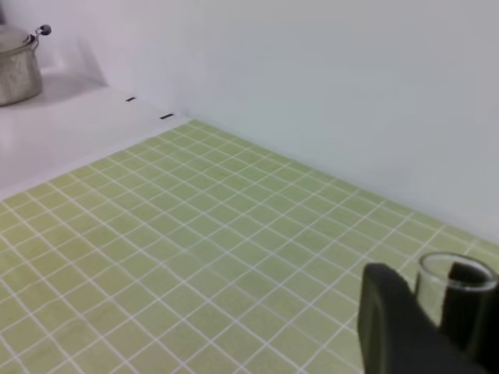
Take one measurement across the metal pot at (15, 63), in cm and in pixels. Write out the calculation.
Physical size ≈ 16.9 cm
Edge pixels: (25, 31), (25, 100)
Apparent size = 100 − 31 = 69 px
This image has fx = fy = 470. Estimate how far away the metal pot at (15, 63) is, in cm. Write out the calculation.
Distance = focal length × physical size ÷ apparent size = 470 × 16.9 ÷ 69 = 115.1 cm
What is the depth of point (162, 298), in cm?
57.8
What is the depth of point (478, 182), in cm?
63.8
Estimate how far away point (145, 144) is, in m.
0.924
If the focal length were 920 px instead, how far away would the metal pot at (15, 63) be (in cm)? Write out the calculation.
Distance = focal length × physical size ÷ apparent size = 920 × 16.9 ÷ 69 = 225.3 cm
